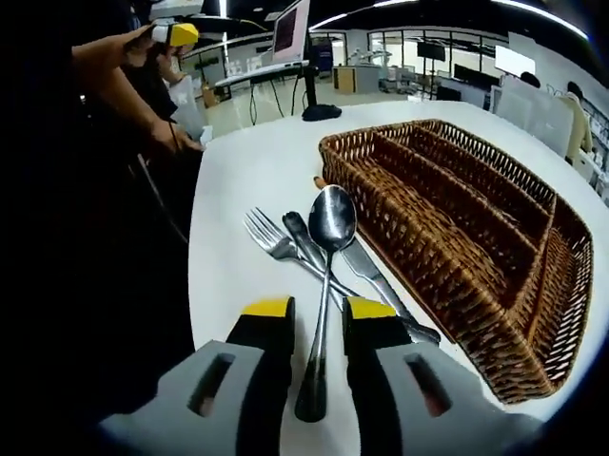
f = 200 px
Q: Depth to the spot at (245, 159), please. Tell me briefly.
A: Estimated at 33.3 centimetres.
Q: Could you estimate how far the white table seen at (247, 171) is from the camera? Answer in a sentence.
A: I'd say 29.7 centimetres.
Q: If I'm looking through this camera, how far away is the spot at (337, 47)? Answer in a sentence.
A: I'd estimate 449.3 centimetres.
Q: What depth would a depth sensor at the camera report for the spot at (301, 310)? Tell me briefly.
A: 13.4 centimetres from the camera.
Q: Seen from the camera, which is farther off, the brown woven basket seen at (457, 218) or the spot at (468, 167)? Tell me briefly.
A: the spot at (468, 167)
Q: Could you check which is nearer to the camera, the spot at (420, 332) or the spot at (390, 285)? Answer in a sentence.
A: The spot at (420, 332) is nearer.
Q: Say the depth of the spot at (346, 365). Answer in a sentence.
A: The spot at (346, 365) sits about 9.6 centimetres away.
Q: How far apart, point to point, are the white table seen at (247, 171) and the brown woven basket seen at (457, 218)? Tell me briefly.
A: Straight line: 28.9 centimetres.
